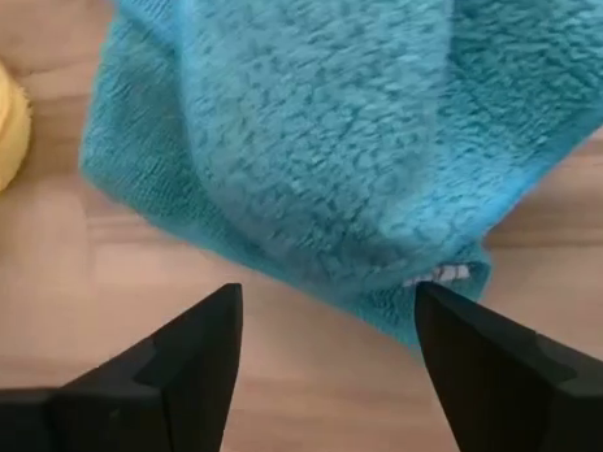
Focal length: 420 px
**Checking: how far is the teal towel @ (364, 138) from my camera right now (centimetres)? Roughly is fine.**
about 10 centimetres

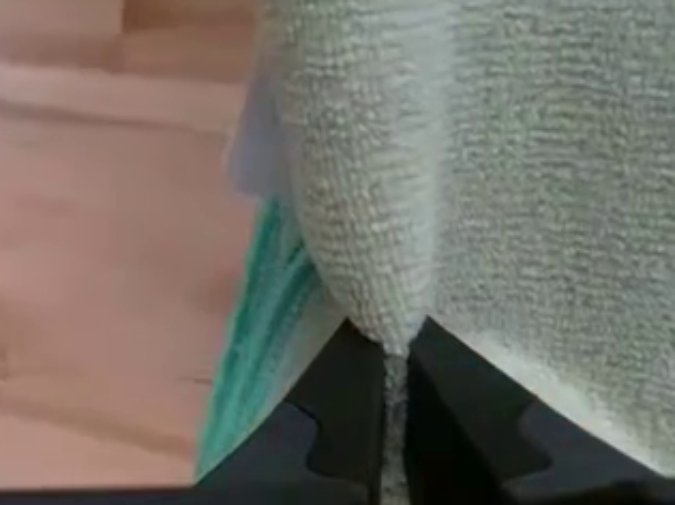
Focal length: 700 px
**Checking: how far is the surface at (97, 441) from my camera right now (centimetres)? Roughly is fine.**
about 19 centimetres

